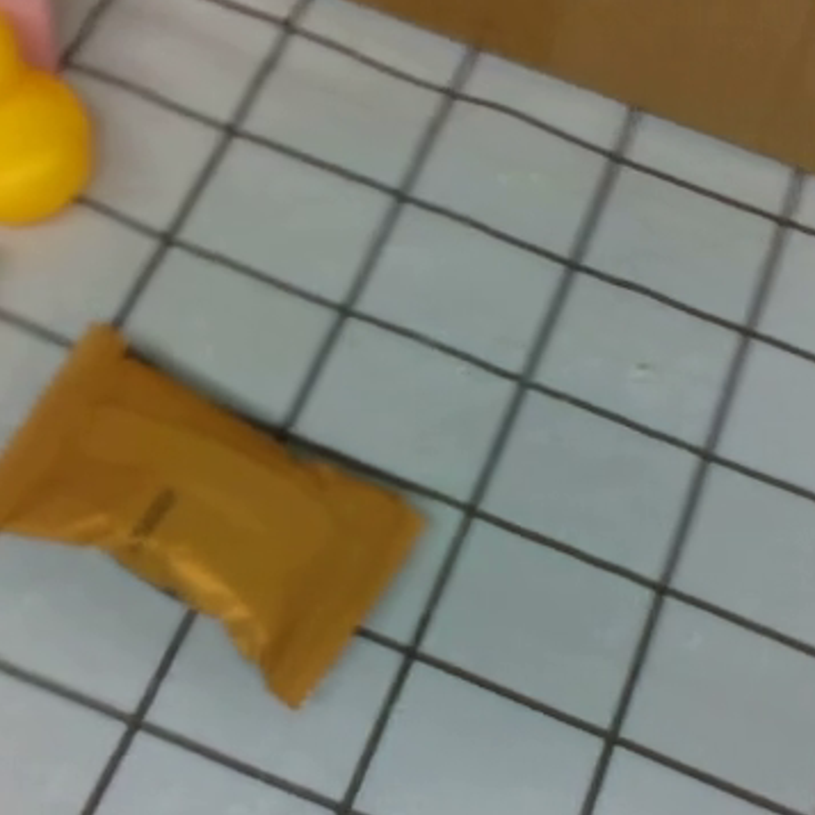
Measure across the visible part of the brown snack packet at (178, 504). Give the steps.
True size ~ 8.7 cm
Endpoints: (30, 417), (364, 613)
Size in the image = sqrt((364 - 30)**2 + (613 - 417)**2) = 387 px
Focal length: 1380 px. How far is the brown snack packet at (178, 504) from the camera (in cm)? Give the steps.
Distance = focal length * true size / size in the image = 1380 * 8.7 / 387 = 31.0 cm
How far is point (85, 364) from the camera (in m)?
0.317
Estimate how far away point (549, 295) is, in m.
0.358
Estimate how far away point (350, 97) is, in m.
0.378
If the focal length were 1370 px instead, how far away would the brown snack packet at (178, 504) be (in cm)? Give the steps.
Distance = focal length * true size / size in the image = 1370 * 8.7 / 387 = 30.8 cm
